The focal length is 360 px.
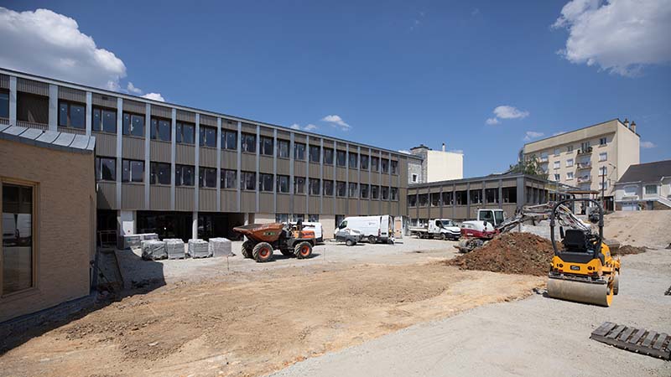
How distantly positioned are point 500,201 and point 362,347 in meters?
35.9

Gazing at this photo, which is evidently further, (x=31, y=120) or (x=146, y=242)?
(x=31, y=120)

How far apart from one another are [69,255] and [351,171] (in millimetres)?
32341

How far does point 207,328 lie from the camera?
7.07 meters

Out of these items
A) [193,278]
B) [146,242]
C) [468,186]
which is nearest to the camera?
[193,278]

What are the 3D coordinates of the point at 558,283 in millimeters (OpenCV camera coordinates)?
(5770, 2467, 9328)

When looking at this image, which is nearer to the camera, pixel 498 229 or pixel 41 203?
pixel 41 203

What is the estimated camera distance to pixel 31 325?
6.94m

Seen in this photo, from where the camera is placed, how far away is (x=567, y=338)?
651 centimetres

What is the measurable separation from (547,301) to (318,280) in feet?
23.2

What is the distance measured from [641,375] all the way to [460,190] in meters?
38.6

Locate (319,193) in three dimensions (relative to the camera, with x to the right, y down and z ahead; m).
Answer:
(-1.67, 0.47, 36.69)

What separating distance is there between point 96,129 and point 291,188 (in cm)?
1611

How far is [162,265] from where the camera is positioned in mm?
16812

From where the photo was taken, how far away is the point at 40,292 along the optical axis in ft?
25.0

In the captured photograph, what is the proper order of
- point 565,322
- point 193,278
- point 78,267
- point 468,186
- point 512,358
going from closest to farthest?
point 512,358 → point 565,322 → point 78,267 → point 193,278 → point 468,186

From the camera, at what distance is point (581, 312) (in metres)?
8.33

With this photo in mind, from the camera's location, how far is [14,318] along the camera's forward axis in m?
6.86

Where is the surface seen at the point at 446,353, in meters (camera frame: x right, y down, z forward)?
(1.75, 2.59, 5.66)

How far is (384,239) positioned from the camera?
3036 cm

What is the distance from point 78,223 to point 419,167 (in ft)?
147

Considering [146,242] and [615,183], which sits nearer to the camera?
[146,242]

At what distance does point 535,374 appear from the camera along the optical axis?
4.95 metres
